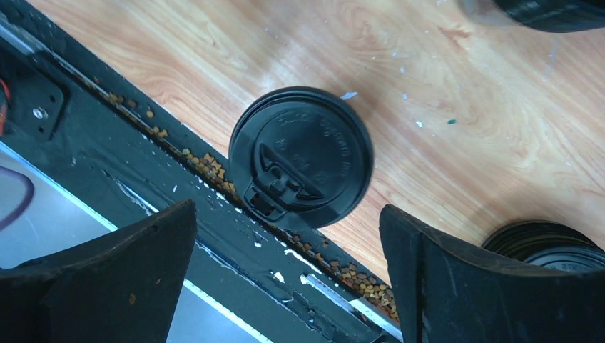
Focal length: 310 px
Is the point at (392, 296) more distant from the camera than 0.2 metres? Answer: Yes.
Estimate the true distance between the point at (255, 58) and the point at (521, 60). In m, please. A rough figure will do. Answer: Approximately 0.21 metres.
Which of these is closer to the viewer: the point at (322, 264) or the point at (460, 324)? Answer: The point at (460, 324).
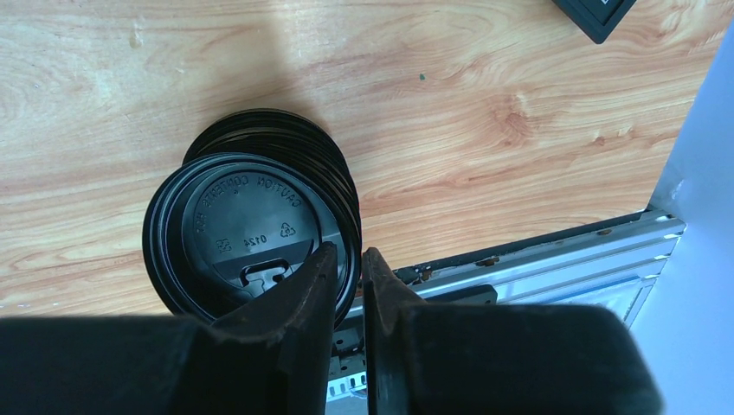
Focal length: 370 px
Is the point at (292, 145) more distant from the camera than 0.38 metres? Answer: No.
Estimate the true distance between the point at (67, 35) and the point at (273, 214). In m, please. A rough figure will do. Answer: Approximately 0.12 metres.
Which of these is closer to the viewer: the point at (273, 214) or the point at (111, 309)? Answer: The point at (273, 214).
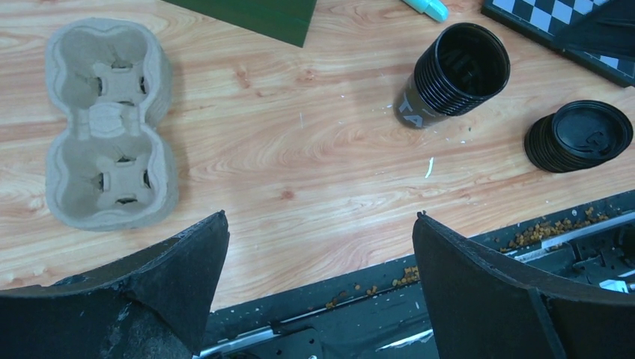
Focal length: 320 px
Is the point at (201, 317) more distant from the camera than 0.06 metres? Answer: Yes.
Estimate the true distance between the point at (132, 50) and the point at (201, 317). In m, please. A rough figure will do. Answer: Approximately 0.35 metres.
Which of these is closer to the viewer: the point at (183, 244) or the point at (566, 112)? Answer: The point at (183, 244).
